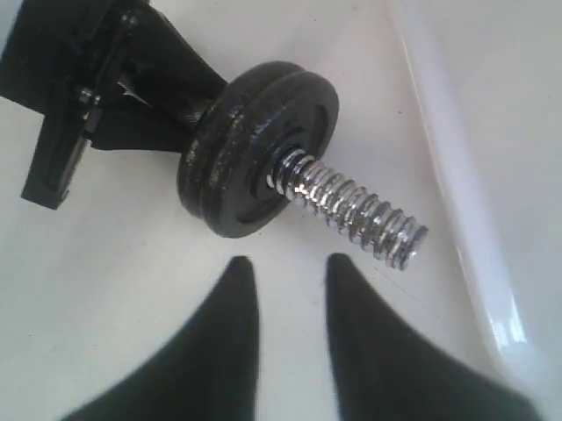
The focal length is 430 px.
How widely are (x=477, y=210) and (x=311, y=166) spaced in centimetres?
9.1

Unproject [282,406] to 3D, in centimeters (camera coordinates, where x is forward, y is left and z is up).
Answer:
(23.7, -0.1, -11.7)

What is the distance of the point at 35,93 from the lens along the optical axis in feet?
0.64

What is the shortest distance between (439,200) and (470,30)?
94 millimetres

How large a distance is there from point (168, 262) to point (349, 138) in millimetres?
141

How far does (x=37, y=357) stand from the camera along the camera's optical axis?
314mm

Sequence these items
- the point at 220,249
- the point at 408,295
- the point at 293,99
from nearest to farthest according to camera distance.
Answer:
the point at 293,99 < the point at 408,295 < the point at 220,249

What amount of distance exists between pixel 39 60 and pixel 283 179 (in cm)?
11.5

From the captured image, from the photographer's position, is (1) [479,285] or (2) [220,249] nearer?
(1) [479,285]

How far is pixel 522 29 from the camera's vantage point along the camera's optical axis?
223 millimetres

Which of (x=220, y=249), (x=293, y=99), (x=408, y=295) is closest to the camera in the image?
(x=293, y=99)

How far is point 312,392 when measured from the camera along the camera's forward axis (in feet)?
0.76

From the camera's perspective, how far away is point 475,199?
217 mm

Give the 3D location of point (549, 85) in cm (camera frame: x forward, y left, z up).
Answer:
(21.3, -13.1, 5.1)

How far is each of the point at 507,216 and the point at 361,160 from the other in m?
0.08

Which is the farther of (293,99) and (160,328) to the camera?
(160,328)

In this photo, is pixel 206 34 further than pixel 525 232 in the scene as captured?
Yes

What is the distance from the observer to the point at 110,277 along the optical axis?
0.30 metres

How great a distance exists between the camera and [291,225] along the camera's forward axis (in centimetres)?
25.4

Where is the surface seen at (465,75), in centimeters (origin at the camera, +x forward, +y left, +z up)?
(23.0, -9.8, 6.1)

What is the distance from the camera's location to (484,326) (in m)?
0.20

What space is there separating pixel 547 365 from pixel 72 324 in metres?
0.29

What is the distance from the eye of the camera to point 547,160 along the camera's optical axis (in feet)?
0.68
